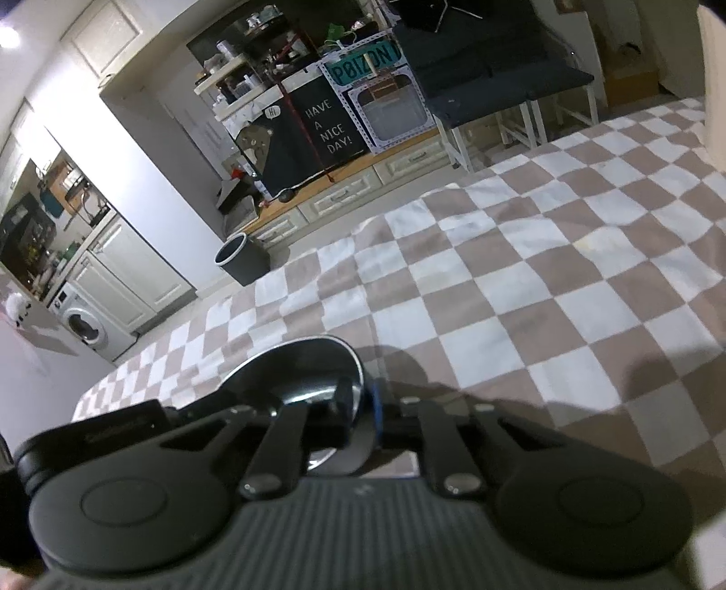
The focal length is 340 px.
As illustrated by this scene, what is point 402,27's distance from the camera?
1.154m

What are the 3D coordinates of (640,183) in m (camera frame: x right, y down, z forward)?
(0.254, -0.114, 0.215)

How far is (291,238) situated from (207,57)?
1294mm

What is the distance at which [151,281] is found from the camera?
2.101 metres

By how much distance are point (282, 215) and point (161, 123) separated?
1.041 metres

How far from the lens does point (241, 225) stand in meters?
1.974

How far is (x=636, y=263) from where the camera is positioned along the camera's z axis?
0.183 metres

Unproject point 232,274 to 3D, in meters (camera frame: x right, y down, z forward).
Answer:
(-0.764, -0.192, 1.862)

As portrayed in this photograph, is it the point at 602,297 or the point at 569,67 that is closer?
the point at 602,297

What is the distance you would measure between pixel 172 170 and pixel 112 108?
573mm

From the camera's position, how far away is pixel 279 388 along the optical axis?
21.1 cm

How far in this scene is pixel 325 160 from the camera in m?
1.758

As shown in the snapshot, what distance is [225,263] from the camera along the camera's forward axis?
1781mm

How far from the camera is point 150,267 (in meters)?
2.009

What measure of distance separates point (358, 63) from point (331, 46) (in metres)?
0.209

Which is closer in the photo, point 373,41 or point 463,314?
point 463,314

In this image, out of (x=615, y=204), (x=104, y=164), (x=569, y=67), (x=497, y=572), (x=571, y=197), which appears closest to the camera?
(x=497, y=572)

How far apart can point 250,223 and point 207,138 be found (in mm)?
706

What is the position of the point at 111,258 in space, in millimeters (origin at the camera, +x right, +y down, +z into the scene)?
(-1771, -347, 1882)

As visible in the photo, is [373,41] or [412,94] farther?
[412,94]

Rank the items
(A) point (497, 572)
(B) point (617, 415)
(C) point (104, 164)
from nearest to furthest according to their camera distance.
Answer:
(A) point (497, 572)
(B) point (617, 415)
(C) point (104, 164)

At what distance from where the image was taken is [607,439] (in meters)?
0.138

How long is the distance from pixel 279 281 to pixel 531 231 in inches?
10.45
